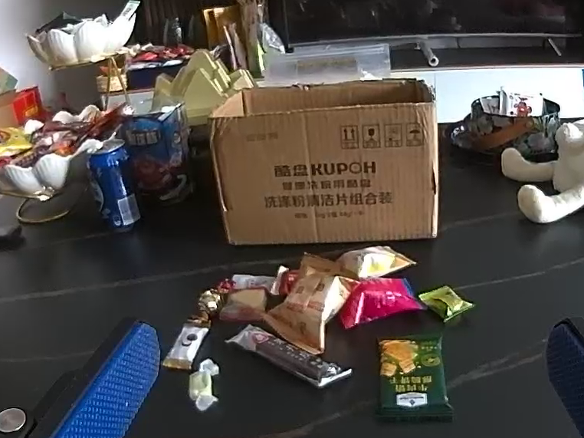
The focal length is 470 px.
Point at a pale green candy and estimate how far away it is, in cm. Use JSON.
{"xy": [202, 382], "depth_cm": 32.7}
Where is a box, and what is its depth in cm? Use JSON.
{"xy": [326, 164], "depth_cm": 47.5}
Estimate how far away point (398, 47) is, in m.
1.888
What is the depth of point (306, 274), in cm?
39.5
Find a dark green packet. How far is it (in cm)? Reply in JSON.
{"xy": [414, 378], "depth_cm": 31.9}
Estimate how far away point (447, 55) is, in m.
1.785
